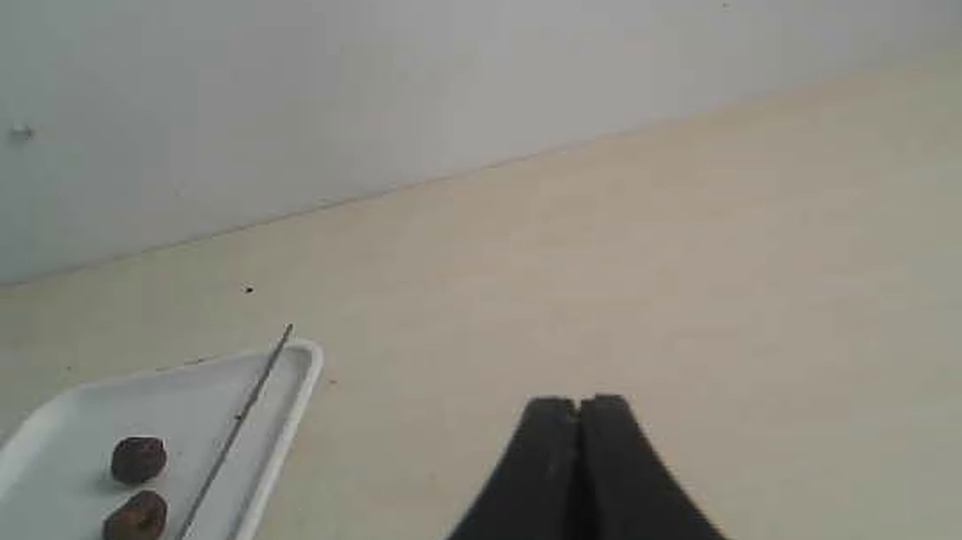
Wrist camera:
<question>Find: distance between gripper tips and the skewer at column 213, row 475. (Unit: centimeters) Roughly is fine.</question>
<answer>about 38 cm</answer>
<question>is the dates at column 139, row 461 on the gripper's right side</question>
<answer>no</answer>
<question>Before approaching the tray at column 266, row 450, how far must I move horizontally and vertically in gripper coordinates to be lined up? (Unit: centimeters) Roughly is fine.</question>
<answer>15 cm to the left / 20 cm down</answer>
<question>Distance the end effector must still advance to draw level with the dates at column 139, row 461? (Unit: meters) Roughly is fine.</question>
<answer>about 0.28 m</answer>
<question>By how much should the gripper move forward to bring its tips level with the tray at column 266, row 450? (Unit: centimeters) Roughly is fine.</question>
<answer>about 28 cm</answer>
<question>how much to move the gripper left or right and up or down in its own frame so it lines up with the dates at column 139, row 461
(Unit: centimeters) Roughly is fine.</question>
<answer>21 cm to the left / 20 cm down</answer>
